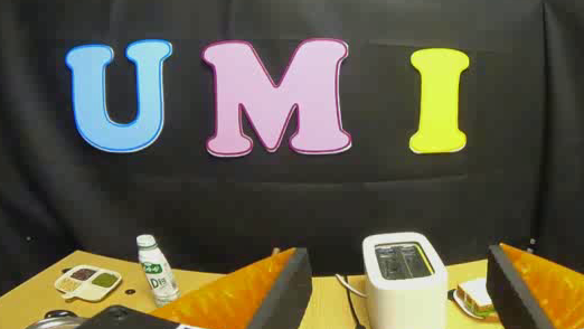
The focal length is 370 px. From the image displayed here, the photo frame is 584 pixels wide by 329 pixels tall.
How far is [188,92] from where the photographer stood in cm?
91.9

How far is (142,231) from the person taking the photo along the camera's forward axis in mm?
1006

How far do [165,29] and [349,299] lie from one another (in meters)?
0.882

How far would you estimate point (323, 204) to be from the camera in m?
0.982

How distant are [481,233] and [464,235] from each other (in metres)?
0.061

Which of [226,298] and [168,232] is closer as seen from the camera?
[226,298]

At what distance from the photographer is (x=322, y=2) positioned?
0.873m

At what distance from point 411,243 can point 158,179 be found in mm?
685

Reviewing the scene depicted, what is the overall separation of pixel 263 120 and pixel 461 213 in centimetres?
65.4

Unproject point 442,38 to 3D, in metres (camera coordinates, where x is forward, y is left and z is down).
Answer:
(0.891, -0.420, -0.403)

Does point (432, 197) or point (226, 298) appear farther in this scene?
point (432, 197)

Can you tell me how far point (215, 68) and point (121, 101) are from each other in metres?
0.298

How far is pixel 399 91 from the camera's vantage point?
36.26 inches

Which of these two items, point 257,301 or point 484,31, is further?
point 484,31

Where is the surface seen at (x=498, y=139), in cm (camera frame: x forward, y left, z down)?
(94.8, -61.6, -6.8)

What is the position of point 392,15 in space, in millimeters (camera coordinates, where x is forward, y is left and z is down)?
(878, -264, -466)

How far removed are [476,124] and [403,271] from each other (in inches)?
23.98

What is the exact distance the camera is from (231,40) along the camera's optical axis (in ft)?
2.928

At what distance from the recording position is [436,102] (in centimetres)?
92.7

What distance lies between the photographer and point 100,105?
2.998ft

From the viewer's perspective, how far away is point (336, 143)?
94.7cm
